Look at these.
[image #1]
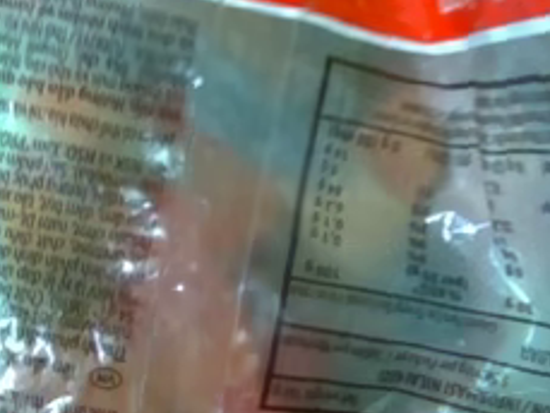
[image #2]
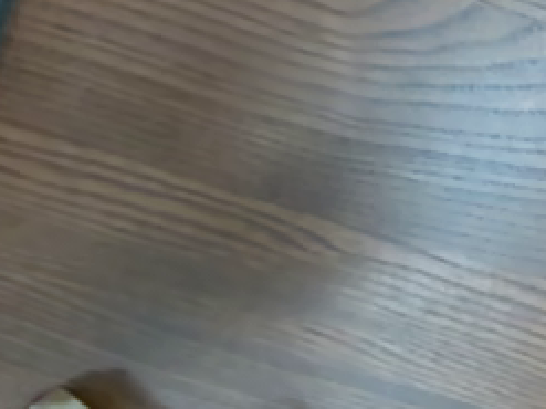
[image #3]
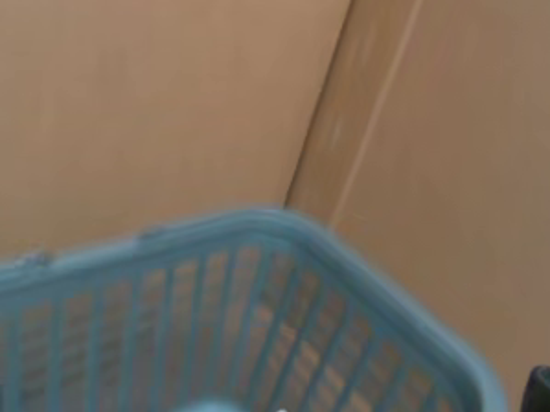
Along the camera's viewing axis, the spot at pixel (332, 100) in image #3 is 78.6cm out.
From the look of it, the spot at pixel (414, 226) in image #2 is 35.2cm from the camera.
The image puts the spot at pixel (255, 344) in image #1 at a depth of 8.6cm.
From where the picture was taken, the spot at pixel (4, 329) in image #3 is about 45.9cm away.
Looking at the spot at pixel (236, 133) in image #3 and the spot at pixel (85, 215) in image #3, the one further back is the spot at pixel (236, 133) in image #3.
